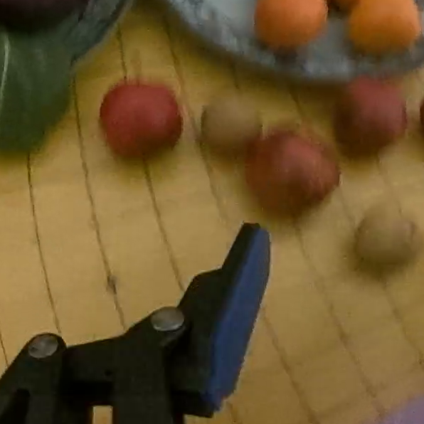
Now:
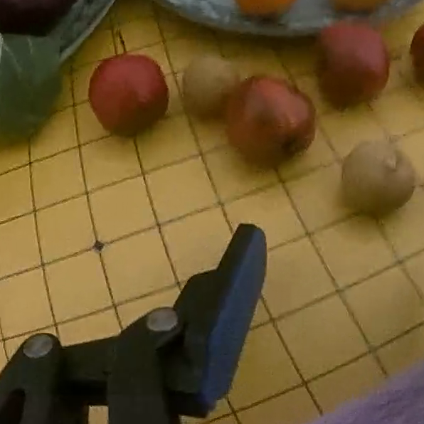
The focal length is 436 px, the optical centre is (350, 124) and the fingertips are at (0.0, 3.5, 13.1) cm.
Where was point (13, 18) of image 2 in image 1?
[19, 15]
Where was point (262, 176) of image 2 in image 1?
[278, 224]
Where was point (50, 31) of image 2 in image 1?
[55, 31]
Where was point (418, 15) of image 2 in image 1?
out of view
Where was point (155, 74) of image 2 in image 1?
[176, 108]
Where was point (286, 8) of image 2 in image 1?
[305, 45]
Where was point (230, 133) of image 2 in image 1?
[249, 179]
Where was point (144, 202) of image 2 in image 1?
[157, 235]
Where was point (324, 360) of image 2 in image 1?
[328, 397]
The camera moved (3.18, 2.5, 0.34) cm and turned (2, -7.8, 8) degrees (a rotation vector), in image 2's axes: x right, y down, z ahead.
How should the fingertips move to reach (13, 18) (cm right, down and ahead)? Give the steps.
In image 1: (19, 15)
Lens distortion: too large to triangulate
Depth by eye ≈ 13.6 cm
Right of the camera ≈ -13.9 cm
Down from the camera ≈ -4.4 cm
From the fingertips = (right, down, depth) - fingertips = (-13.9, -4.4, 13.6) - (0.0, 3.5, 13.1) = (-13.9, -7.9, 0.5) cm
Between the fingers? no
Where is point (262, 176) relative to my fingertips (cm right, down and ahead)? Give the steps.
In image 1: (278, 224)
Lens distortion: small
Without the rotation = (278, 224) rotated by (-2, 7.8, -8) degrees = (353, 244)
Disparity in x = 353 - 262 = 91 px
Pixels from centre = 353 - 350 = 3 px
Depth = (focal length * move right - pixels from centre * move ahead) / disparity = (436 * 3.18 - 3 * 0.34) / 91 = (1386.48 - 1.02) / 91 = 1385.46 / 91 = 15.2 cm
Right of the camera = (x - centre x) * depth / focal length = (262 - 350) * 15.2 / 436 = -3.1 cm
Down from the camera = (y - centre y) * depth / focal length = (176 - 124) * 15.2 / 436 = 1.8 cm
From the fingertips = (right, down, depth) - fingertips = (-3.1, 1.8, 15.2) - (0.0, 3.5, 13.1) = (-3.1, -1.7, 2.1) cm
Between the fingers? no
